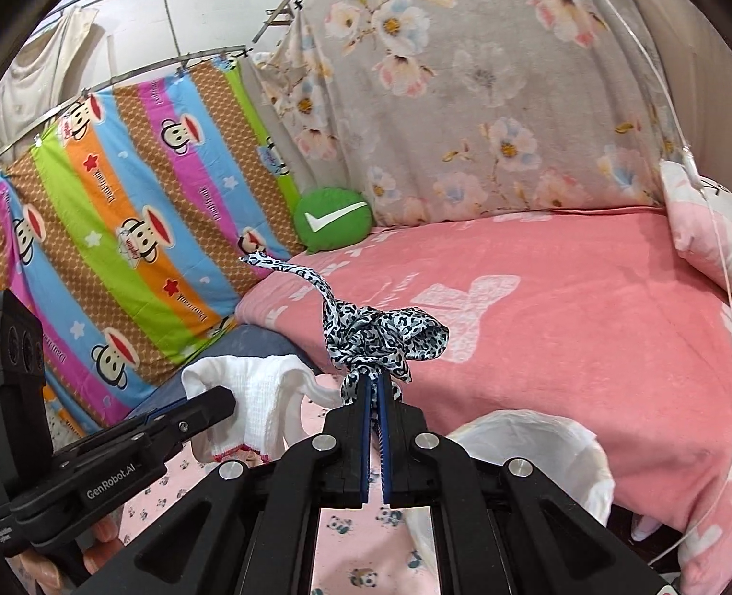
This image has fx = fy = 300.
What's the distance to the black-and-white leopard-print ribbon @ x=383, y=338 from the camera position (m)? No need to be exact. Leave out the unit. 0.14
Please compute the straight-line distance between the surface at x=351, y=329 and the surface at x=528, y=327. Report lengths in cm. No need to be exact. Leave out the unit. 41
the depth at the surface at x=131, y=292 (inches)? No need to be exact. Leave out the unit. 31
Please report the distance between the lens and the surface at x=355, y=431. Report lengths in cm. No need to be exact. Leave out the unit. 9
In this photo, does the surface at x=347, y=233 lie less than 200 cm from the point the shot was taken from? Yes.
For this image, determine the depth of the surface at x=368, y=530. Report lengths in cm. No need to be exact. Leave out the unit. 29
